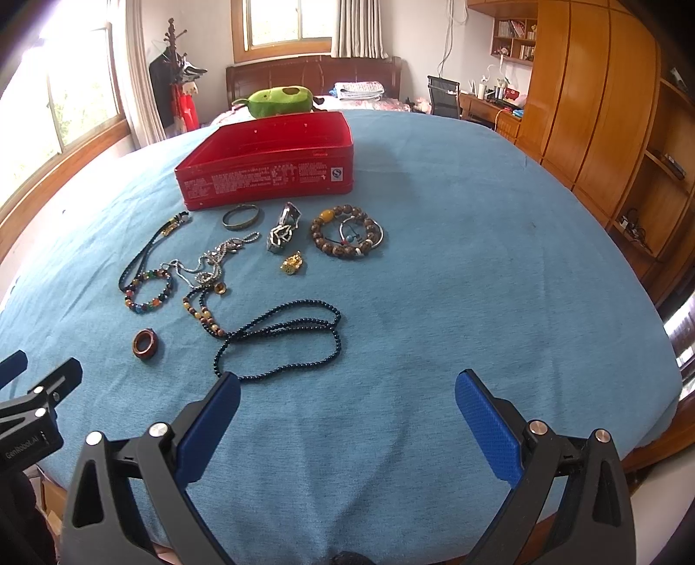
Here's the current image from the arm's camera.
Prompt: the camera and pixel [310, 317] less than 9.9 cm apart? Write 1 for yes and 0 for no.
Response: 0

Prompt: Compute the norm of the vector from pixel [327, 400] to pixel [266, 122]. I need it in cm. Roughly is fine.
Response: 51 cm

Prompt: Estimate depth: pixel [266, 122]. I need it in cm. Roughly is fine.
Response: 43 cm

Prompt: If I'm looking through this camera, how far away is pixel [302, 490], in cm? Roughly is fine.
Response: 13 cm

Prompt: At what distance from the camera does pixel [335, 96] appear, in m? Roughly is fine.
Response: 1.96 m

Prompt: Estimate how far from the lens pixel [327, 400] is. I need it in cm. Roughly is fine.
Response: 17 cm

